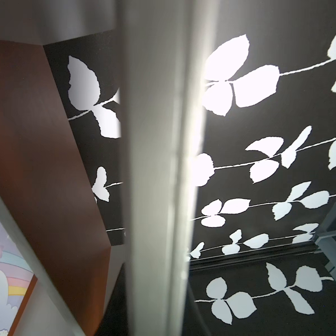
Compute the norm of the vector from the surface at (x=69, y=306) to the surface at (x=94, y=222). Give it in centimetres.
11.1 centimeters

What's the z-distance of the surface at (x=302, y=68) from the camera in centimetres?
39.6 centimeters

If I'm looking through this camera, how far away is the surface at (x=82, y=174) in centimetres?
25.2 centimeters

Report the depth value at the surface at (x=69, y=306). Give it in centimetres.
17.3 centimeters

